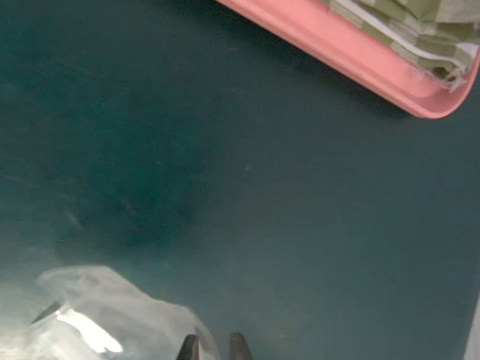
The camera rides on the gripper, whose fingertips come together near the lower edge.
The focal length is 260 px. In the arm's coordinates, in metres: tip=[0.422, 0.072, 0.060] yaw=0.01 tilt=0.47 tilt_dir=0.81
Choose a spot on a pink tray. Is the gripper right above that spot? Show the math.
Pink tray: at (331, 38)
Going straight down, the gripper lands at: (184, 293)
Gap right in the picture ≈ 0.076 m
Gap up in the picture ≈ 0.124 m
Picture right, in the arm's axes = (cos(yaw), sin(yaw)) = (cos(0.01), sin(0.01)) = (1.000, 0.010)
Picture up, in the arm's axes = (-sin(yaw), cos(yaw)) = (-0.010, 1.000)
Move = gap right × picture right + gap up × picture up = 0.076 × (1.000, 0.010) + 0.124 × (-0.010, 1.000) = (0.075, 0.125) m
Target = tip + move = (0.422, 0.072) + (0.075, 0.125) = (0.497, 0.197) m
Distance to move = √(0.075² + 0.125²) = 0.146 m
Lined up (within 0.02 m)? 0.146 ≥ 0.02, so no
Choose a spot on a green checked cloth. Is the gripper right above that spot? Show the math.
Green checked cloth: at (411, 14)
Going straight down, the gripper lands at: (184, 293)
Gap right in the picture ≈ 0.130 m
Gap up in the picture ≈ 0.144 m
Picture right, in the arm's axes = (cos(yaw), sin(yaw)) = (cos(0.01), sin(0.01)) = (1.000, 0.010)
Picture up, in the arm's axes = (-sin(yaw), cos(yaw)) = (-0.010, 1.000)
Move = gap right × picture right + gap up × picture up = 0.130 × (1.000, 0.010) + 0.144 × (-0.010, 1.000) = (0.129, 0.145) m
Target = tip + move = (0.422, 0.072) + (0.129, 0.145) = (0.551, 0.217) m
Distance to move = √(0.129² + 0.145²) = 0.194 m
Lined up (within 0.02 m)? 0.194 ≥ 0.02, so no
